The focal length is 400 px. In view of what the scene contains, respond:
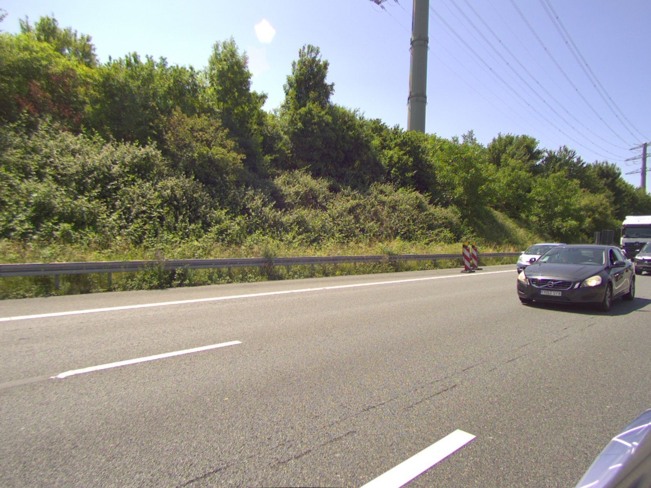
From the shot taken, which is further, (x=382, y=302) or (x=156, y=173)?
(x=156, y=173)

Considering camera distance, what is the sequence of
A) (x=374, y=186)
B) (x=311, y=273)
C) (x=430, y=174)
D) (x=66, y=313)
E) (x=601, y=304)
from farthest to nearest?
1. (x=430, y=174)
2. (x=374, y=186)
3. (x=311, y=273)
4. (x=601, y=304)
5. (x=66, y=313)

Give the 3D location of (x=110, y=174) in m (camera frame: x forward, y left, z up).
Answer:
(16.10, 8.84, 2.74)

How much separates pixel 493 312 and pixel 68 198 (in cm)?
1427

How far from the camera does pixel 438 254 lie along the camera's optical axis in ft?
77.2

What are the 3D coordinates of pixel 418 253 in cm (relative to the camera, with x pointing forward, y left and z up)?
(2213, -499, -49)

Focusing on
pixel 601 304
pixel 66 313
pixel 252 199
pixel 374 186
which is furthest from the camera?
pixel 374 186

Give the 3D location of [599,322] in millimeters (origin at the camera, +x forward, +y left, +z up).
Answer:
(7746, -5006, -1379)

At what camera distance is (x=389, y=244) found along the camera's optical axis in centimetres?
2461

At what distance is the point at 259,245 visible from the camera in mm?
18018

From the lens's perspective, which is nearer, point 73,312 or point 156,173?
point 73,312

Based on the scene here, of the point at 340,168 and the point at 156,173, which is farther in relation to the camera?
the point at 340,168

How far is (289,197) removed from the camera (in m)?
23.2

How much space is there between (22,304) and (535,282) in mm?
11525

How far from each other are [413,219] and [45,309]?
23834 mm

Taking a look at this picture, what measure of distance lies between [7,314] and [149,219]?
29.4ft

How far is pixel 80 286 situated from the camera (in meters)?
10.8

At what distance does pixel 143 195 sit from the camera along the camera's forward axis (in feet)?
53.4

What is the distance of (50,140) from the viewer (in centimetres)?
1620

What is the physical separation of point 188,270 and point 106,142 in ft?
35.6

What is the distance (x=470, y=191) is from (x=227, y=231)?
2686 cm

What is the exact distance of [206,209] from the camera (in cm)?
1794

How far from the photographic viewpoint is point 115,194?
16.8 m
